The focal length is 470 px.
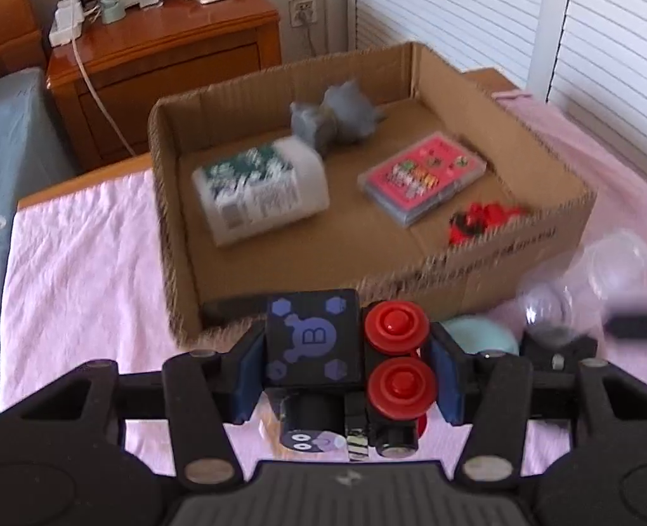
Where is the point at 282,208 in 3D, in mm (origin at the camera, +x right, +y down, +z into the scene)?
(-27, -35, 307)

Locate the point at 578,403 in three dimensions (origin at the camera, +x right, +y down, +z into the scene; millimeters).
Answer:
(49, 28, 79)

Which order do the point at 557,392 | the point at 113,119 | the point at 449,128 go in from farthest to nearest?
1. the point at 113,119
2. the point at 449,128
3. the point at 557,392

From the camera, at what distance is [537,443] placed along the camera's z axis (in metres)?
0.235

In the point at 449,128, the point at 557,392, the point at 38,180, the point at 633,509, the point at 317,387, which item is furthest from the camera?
the point at 38,180

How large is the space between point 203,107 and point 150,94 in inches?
21.66

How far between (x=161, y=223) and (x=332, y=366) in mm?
174

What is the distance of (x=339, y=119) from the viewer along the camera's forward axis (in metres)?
0.366

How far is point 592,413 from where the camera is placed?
72 millimetres

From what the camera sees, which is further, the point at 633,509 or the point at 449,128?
the point at 449,128

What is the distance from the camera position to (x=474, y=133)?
0.362 m

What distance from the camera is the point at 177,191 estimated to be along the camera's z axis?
1.148 ft

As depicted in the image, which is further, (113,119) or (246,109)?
(113,119)

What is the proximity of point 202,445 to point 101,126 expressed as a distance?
916 mm

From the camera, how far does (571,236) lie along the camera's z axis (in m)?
0.265

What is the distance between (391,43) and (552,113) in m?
0.800

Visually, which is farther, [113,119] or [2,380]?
[113,119]

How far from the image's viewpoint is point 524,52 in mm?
704

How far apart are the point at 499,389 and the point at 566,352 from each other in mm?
213

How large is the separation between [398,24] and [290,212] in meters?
0.942

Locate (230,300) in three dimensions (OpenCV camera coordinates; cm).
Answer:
(-5.7, 2.3, 28.6)

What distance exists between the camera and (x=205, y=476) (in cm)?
6.2

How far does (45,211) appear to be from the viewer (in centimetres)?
38.5
